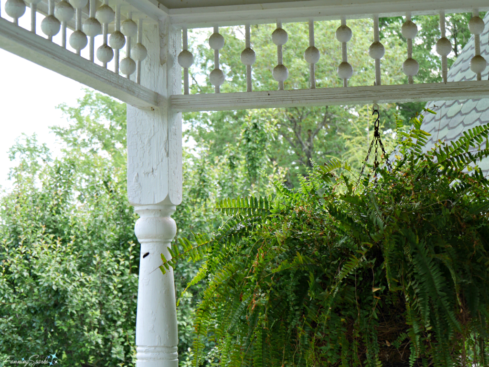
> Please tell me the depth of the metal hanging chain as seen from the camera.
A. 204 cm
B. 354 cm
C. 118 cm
A.
